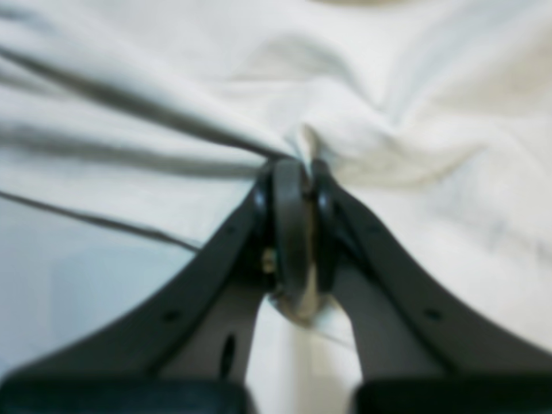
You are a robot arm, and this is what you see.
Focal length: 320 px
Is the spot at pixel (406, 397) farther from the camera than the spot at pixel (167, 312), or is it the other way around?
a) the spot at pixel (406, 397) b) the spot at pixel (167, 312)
b
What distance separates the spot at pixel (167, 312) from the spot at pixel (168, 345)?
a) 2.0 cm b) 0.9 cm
b
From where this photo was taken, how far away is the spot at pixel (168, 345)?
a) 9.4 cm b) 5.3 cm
b
